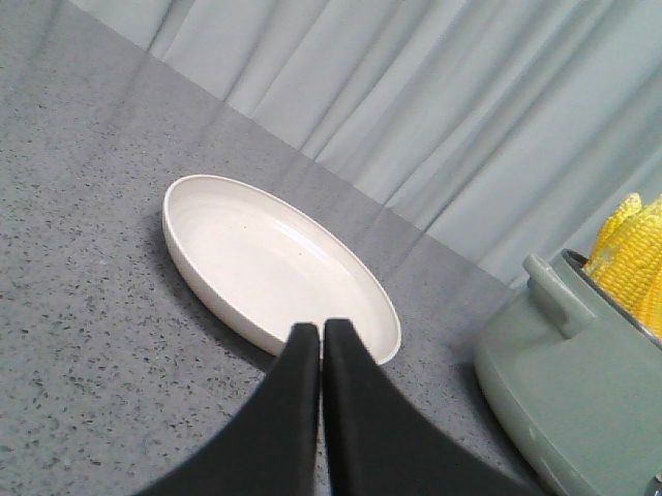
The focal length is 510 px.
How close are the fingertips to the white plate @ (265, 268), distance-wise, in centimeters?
27 cm

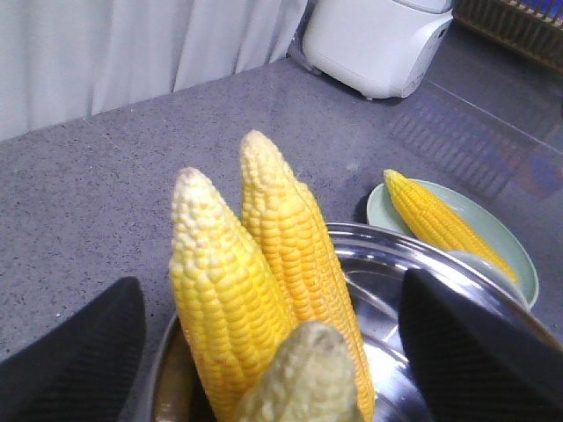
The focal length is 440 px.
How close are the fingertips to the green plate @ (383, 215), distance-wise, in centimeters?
42 cm

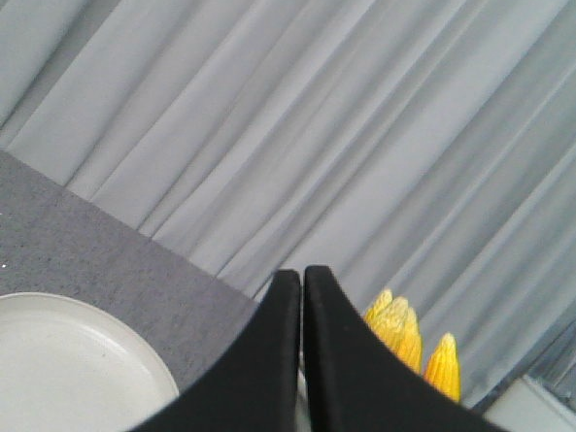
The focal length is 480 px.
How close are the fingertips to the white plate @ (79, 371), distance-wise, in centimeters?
40 cm

